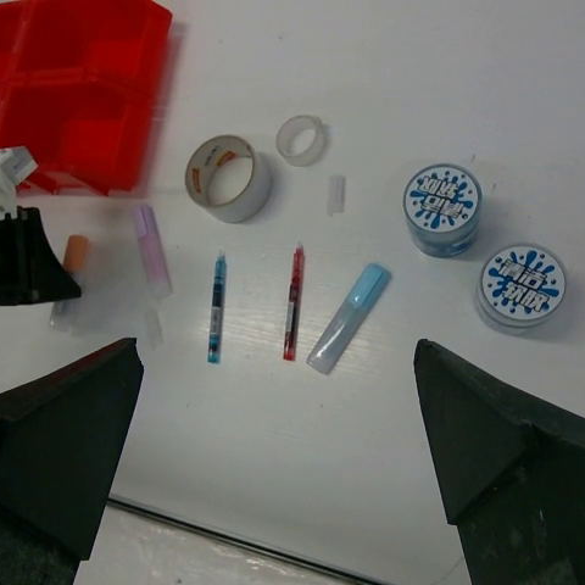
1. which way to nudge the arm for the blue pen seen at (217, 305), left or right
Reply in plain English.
To reach the blue pen seen at (217, 305), the hand has to go left.
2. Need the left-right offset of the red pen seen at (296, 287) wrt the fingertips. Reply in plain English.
The arm's lateral step to align the jaws with the red pen seen at (296, 287) is 0.6 cm to the right.
